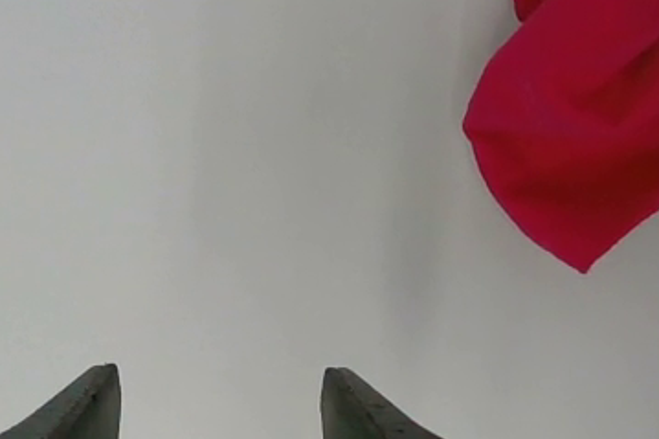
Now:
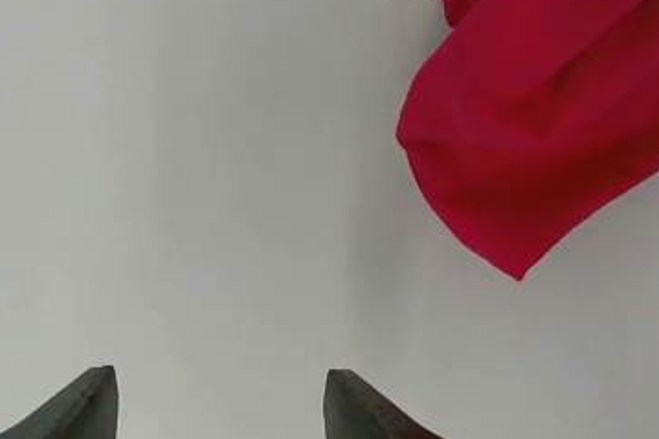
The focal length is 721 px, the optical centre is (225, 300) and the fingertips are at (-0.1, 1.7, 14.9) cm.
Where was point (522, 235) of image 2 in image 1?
[588, 229]
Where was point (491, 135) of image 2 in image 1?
[563, 122]
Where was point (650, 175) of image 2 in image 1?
out of view
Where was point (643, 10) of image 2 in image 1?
out of view
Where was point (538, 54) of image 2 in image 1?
[615, 41]
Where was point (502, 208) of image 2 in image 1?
[568, 200]
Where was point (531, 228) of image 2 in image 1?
[598, 221]
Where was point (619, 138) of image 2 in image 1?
out of view
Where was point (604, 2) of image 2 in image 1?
out of view
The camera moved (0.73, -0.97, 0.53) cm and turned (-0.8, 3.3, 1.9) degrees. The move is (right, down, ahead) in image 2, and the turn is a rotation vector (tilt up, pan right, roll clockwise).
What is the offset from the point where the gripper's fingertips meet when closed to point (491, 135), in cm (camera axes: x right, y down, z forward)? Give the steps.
Match in image 1: (563, 122)
Lens distortion: small
Without the rotation = (563, 122) rotated by (0.8, -3.3, -1.9) degrees = (509, 106)
Parallax in y = 106 − 135 = -29 px
Pixels from centre = 106 − 300 = -194 px
Depth = (focal length × move down − pixels from centre × move ahead) ÷ parallax = (721 × (-0.97) − (-194) × 0.53) ÷ (-29) = (-699.37 − (-102.82)) ÷ (-29) = -596.55 ÷ (-29) = 20.6 cm
Right of the camera = (x − centre x) × depth ÷ focal length = (491 − 225) × 20.6 ÷ 721 = 7.6 cm
Down from the camera = (y − centre y) × depth ÷ focal length = (135 − 300) × 20.6 ÷ 721 = -4.7 cm
From the fingertips = (right, down, depth) − fingertips = (7.6, -4.7, 20.6) − (-0.1, 1.7, 14.9) = (7.7, -6.4, 5.7) cm
Between the fingers? no
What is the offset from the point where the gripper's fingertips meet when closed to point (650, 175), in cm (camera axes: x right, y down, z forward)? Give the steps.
Match in image 1: out of view, so can't triangulate
Depth ≈ 23.3 cm
Right of the camera ≈ 13.9 cm
Down from the camera ≈ -4.1 cm
From the fingertips = (right, down, depth) − fingertips = (13.9, -4.1, 23.3) − (-0.1, 1.7, 14.9) = (14.0, -5.8, 8.4) cm
Between the fingers? no
